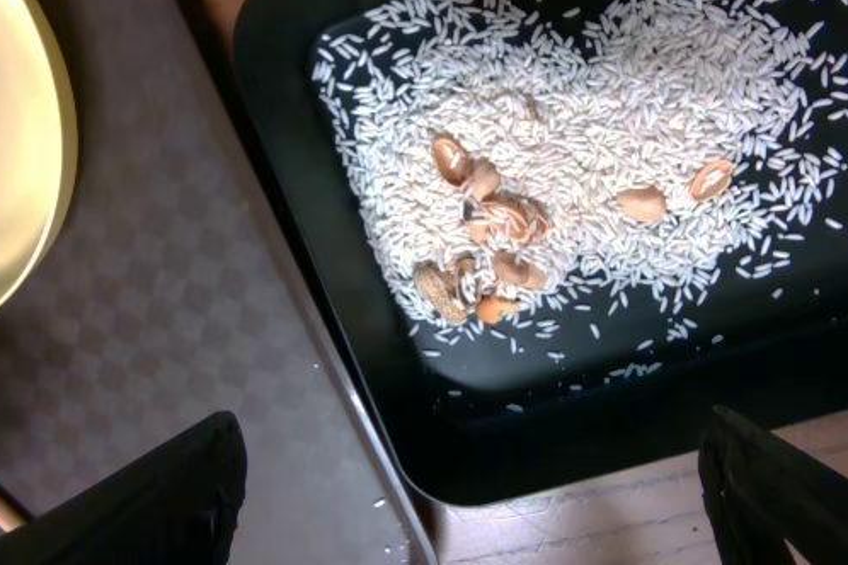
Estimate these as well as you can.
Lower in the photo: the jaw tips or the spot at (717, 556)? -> The spot at (717, 556).
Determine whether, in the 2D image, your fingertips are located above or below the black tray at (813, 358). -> Below.
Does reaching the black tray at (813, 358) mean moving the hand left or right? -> Right.
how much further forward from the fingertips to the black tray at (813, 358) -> 101mm.
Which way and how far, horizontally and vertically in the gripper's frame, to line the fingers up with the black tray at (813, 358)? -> Right 132mm, then down 50mm.
